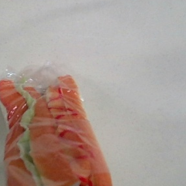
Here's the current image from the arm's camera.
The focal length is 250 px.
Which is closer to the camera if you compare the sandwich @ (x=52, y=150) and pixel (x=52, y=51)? the sandwich @ (x=52, y=150)
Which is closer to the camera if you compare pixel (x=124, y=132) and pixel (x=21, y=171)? pixel (x=21, y=171)
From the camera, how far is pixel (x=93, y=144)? approximately 115 millimeters
